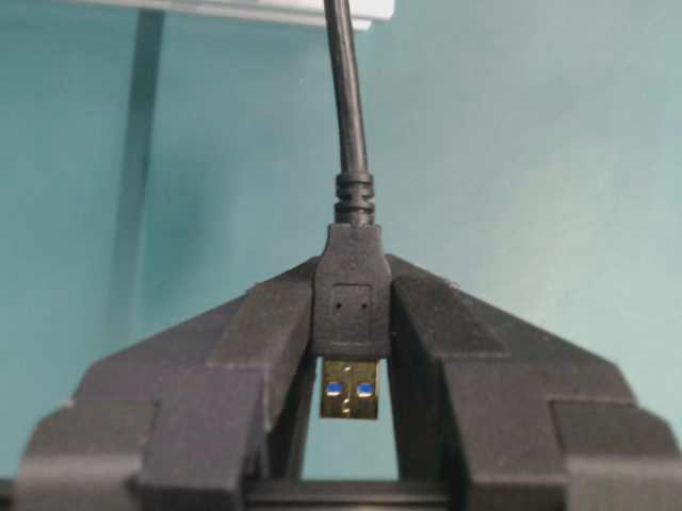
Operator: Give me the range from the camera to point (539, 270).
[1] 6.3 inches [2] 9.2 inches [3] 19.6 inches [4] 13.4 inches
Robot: [2]
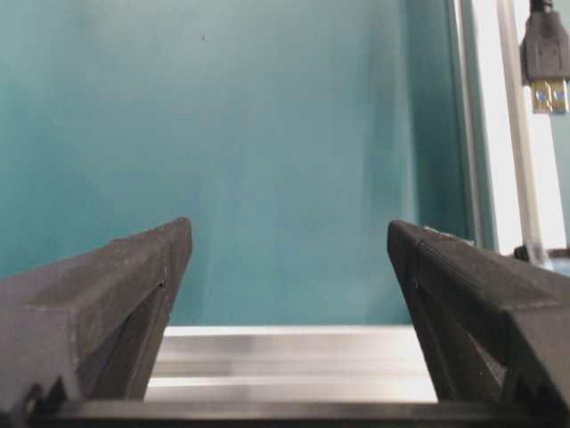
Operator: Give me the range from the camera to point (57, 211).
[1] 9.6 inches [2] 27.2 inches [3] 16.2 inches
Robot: [1]
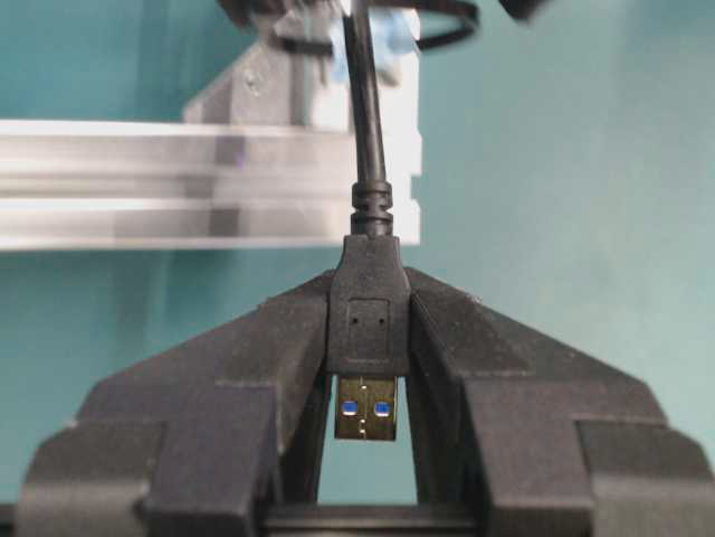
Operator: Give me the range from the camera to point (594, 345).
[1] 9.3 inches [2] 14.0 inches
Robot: [1]
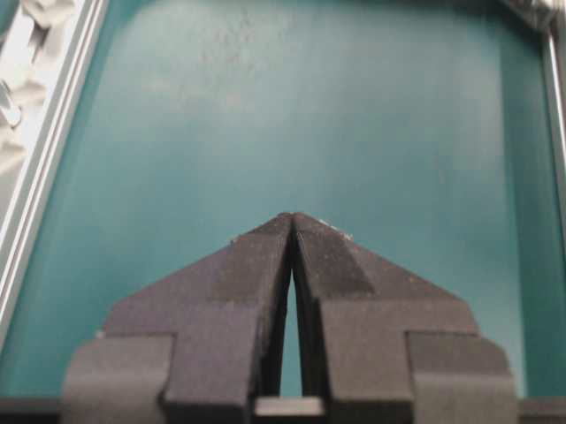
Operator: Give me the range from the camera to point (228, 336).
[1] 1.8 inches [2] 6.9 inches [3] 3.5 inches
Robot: [3]
